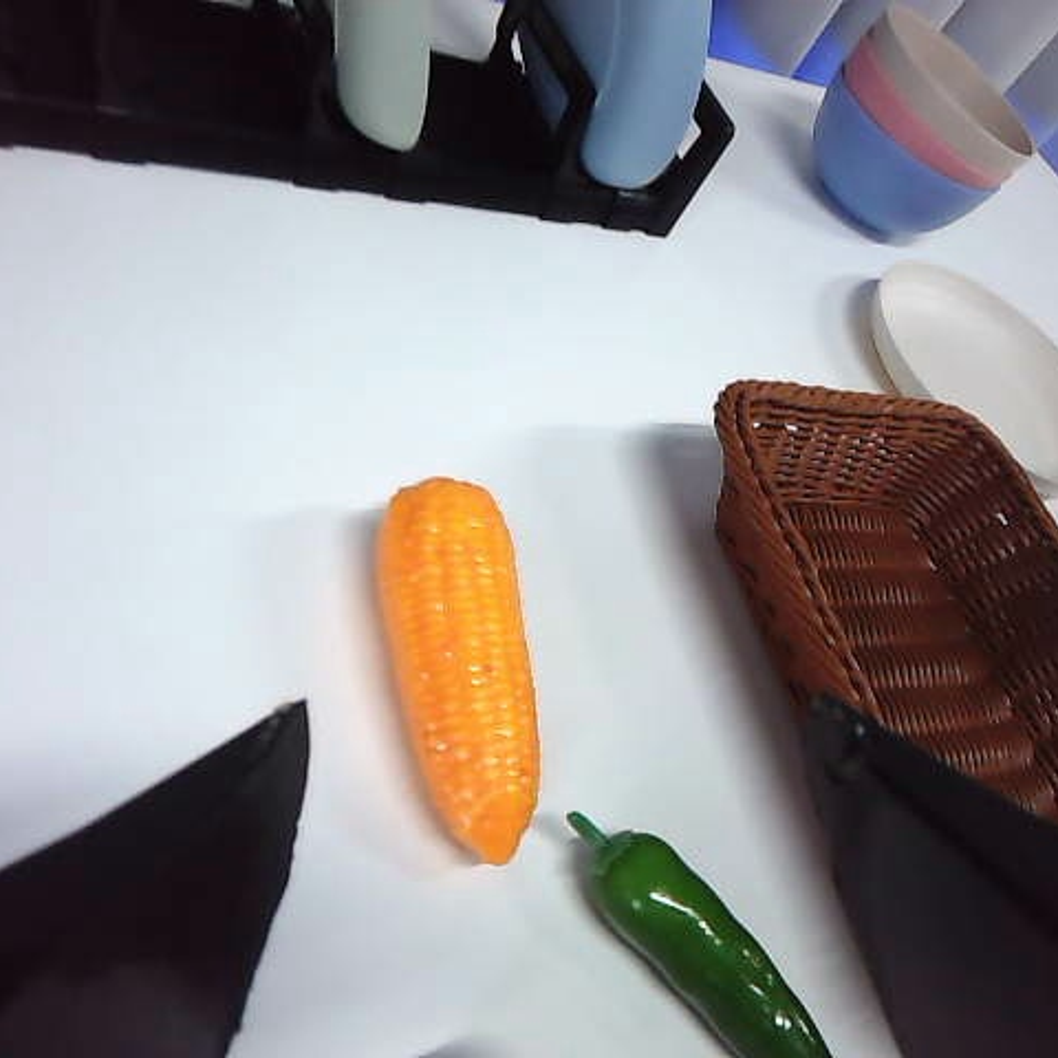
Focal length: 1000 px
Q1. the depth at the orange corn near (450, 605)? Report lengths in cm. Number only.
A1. 33.2

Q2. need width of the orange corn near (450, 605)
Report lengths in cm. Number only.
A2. 4.4

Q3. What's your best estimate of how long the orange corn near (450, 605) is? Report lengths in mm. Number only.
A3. 131

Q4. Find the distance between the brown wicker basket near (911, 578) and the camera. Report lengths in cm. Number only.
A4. 49.6

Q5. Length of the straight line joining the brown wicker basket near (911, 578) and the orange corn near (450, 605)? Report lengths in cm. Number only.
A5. 26.6

